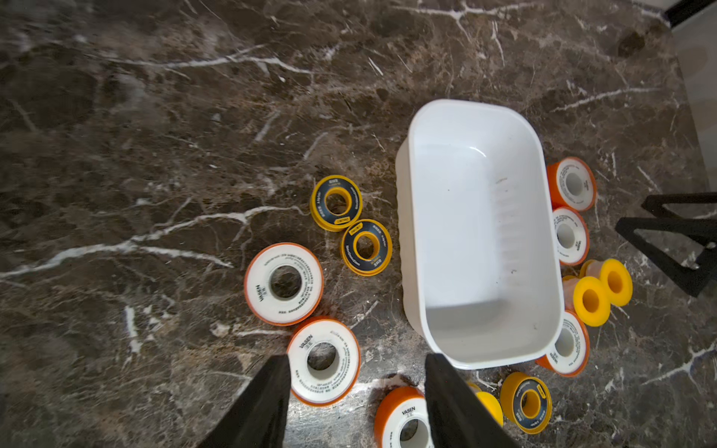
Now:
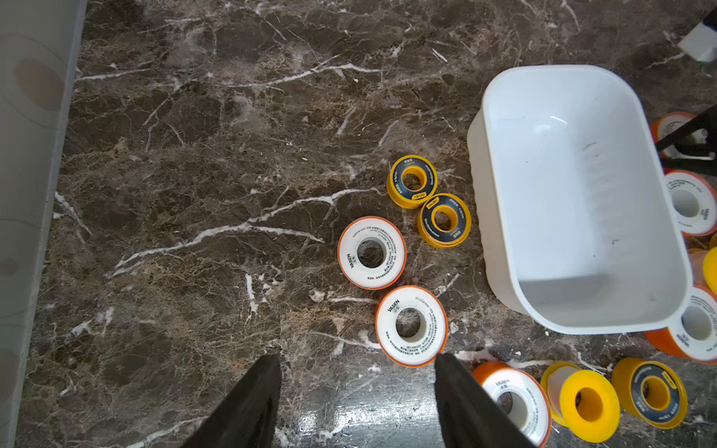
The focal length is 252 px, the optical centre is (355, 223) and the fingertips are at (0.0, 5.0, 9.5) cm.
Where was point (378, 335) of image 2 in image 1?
[289, 371]
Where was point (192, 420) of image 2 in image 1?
out of view
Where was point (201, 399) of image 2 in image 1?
out of view
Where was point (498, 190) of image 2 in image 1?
[415, 220]
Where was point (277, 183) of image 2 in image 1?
[174, 193]
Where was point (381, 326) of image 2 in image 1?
[292, 363]
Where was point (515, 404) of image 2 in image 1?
[419, 431]
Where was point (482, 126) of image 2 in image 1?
[406, 152]
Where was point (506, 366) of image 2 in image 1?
[415, 392]
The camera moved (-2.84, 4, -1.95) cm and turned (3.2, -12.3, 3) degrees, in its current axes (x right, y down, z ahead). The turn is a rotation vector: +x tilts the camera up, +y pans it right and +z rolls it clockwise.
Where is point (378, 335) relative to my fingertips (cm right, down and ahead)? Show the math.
In image 1: (289, 371)
Lens distortion: small
Without the rotation = (289, 371) rotated by (-3.2, 12.3, -3) degrees = (351, 388)
Disparity in y = 388 - 335 = 53 px
Pixels from centre = 388 - 223 = 165 px
Depth = (focal length · move down - pixels from centre · move ahead) / disparity = (252 · 4 - 165 · (-1.95)) / 53 = (1008 - (-321.75)) / 53 = 1329.75 / 53 = 25.1 cm
Right of the camera ≈ 2.2 cm
Down from the camera ≈ 10.5 cm
From the fingertips = (right, down, depth) - fingertips = (2.2, 10.5, 25.1) - (0.0, 5.0, 9.5) = (2.2, 5.5, 15.6) cm
Would the fingertips close on that exact spot? no
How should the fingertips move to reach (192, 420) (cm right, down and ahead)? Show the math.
In image 1: out of view, so can't triangulate
Estimated depth ≈ 24.7 cm
Right of the camera ≈ -16.0 cm
Down from the camera ≈ 18.2 cm
From the fingertips = (right, down, depth) - fingertips = (-16.0, 18.2, 24.7) - (0.0, 5.0, 9.5) = (-16.0, 13.2, 15.2) cm
Would the fingertips close on that exact spot? no
